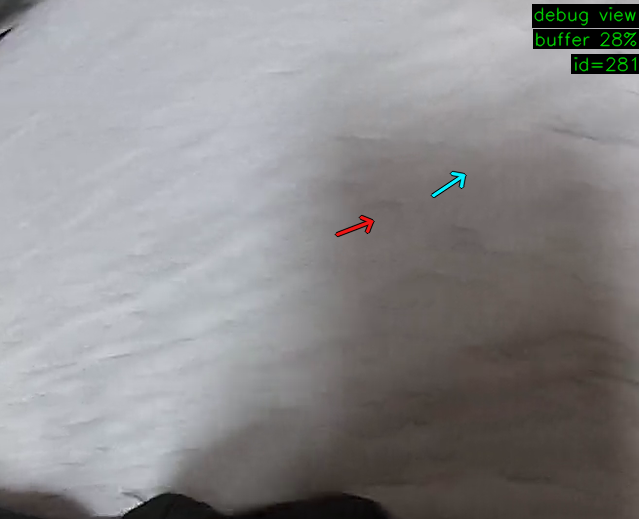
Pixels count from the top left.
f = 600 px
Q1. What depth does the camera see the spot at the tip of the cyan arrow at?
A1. About 15.8 cm.

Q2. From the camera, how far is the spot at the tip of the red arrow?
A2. About 16.8 cm.

